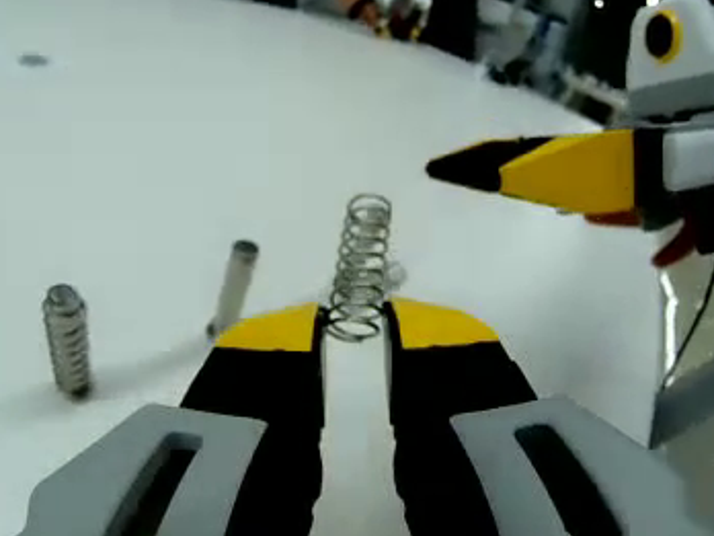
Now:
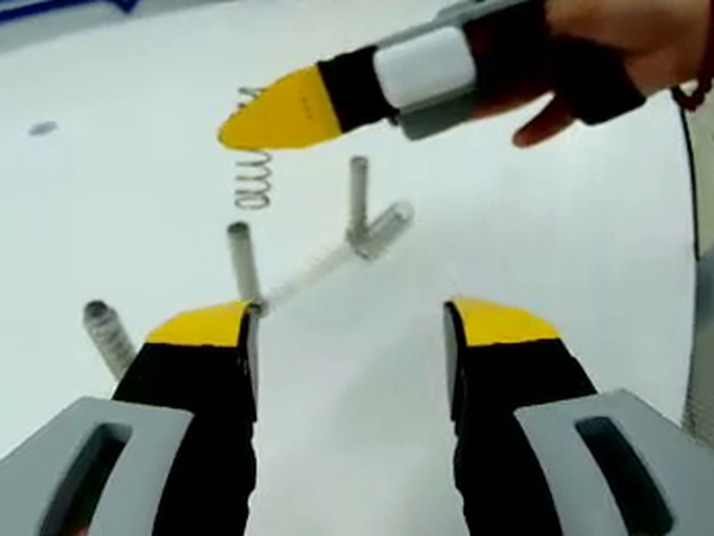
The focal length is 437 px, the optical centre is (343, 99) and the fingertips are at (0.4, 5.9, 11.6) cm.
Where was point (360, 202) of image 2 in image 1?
[353, 252]
